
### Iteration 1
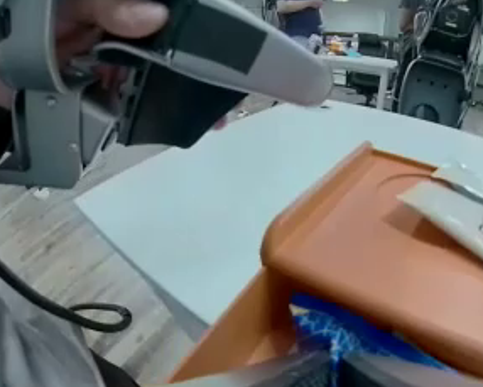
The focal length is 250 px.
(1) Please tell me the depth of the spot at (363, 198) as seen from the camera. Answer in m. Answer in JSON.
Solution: {"result_m": 0.144}

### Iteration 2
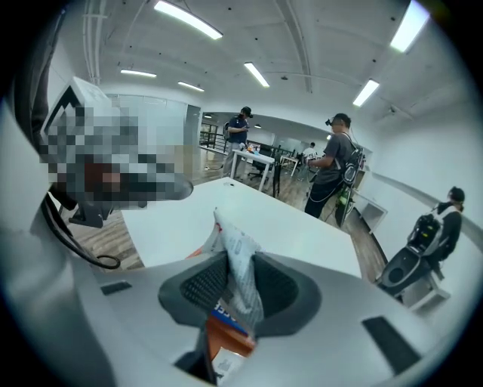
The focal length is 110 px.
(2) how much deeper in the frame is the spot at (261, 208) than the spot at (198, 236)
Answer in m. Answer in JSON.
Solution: {"result_m": 0.203}
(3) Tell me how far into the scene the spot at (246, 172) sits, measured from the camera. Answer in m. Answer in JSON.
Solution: {"result_m": 3.522}
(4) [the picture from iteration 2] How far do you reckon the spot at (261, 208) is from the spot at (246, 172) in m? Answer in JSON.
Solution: {"result_m": 3.131}
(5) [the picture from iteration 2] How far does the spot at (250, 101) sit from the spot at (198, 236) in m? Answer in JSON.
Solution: {"result_m": 5.395}
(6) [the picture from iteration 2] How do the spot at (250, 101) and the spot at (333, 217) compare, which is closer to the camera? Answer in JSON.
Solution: {"result": "spot at (333, 217)"}
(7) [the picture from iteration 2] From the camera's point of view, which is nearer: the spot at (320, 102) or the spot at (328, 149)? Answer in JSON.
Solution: {"result": "spot at (328, 149)"}
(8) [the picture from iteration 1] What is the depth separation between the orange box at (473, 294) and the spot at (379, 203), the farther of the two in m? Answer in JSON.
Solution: {"result_m": 0.066}
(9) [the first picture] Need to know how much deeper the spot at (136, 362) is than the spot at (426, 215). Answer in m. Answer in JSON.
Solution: {"result_m": 0.773}
